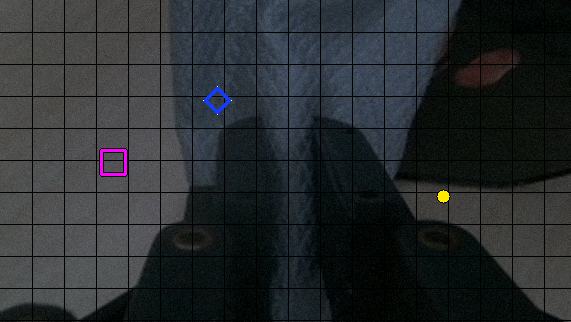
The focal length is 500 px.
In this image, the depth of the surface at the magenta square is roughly 214 mm.
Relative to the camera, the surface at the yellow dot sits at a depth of 243 mm.
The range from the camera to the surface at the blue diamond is 120 mm.
